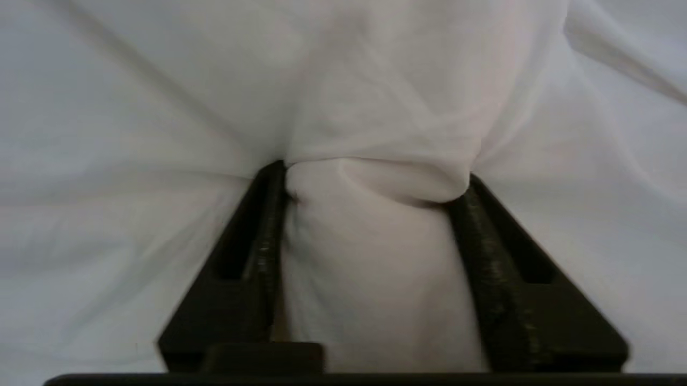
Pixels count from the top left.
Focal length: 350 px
**How far away does the point at (47, 310) sit from the point where this was shot?
(a) 7 centimeters
(b) 14 centimeters**
(b) 14 centimeters

**What's the z-distance of the point at (29, 340) from the camera?
(a) 14 centimeters
(b) 9 centimeters
(c) 20 centimeters**
(a) 14 centimeters

**Is distance camera to the point at (107, 312) smaller than 11 centimeters?
(a) Yes
(b) No**
(b) No

**how far is it the point at (107, 312) to the point at (47, 310)
(a) 2 centimeters
(b) 4 centimeters**
(a) 2 centimeters

